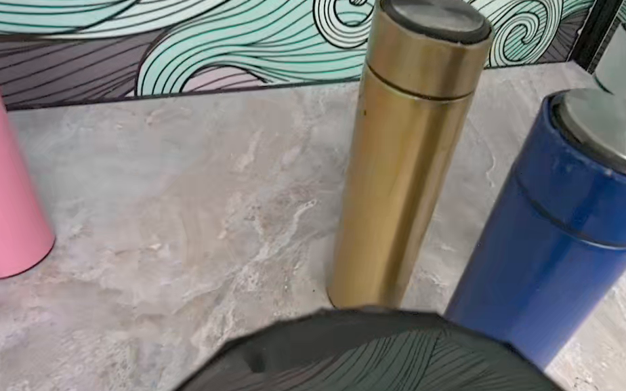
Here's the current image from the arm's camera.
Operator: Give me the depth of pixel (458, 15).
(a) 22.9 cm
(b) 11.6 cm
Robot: (a)
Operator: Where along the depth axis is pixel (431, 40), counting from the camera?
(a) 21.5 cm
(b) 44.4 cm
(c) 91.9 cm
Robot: (a)
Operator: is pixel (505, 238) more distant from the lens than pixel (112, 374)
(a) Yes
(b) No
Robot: (b)
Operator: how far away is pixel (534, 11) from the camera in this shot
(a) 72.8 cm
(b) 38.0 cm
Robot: (a)
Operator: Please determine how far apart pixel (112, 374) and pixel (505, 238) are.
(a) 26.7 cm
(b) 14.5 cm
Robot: (a)
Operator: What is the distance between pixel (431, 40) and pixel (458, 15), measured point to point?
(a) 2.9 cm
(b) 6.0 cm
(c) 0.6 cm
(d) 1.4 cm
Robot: (a)
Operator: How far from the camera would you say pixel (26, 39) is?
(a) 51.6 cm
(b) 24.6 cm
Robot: (a)
